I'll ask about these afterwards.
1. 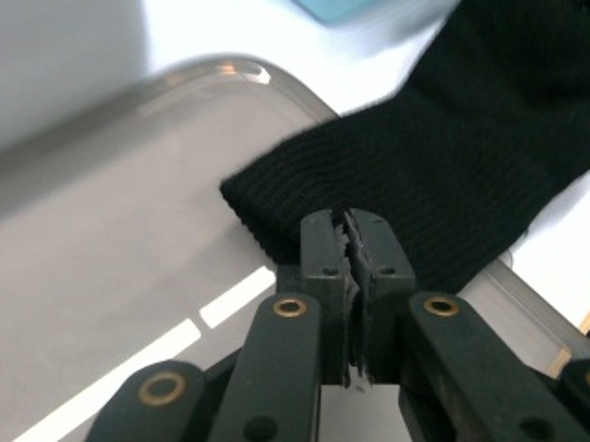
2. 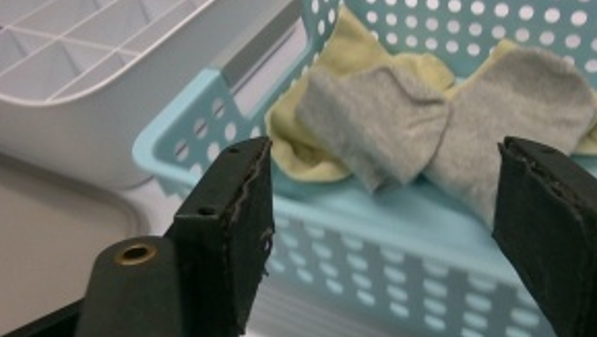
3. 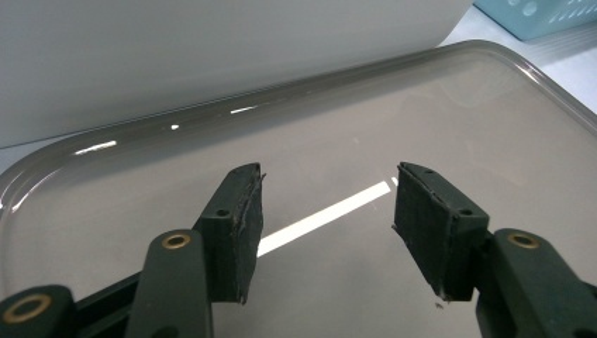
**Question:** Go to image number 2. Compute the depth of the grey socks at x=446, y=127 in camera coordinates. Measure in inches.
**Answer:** 9.5

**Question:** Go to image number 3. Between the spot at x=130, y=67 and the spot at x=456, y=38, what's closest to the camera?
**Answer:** spot at x=130, y=67

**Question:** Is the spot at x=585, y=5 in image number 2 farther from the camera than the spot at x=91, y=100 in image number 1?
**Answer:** Yes.

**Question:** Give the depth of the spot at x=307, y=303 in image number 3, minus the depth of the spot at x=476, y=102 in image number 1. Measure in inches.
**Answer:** -2.3

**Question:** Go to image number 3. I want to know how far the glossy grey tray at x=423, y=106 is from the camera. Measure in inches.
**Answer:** 7.1

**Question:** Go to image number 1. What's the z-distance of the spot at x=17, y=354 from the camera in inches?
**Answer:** 4.4

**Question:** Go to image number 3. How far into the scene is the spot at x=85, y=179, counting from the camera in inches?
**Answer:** 4.6

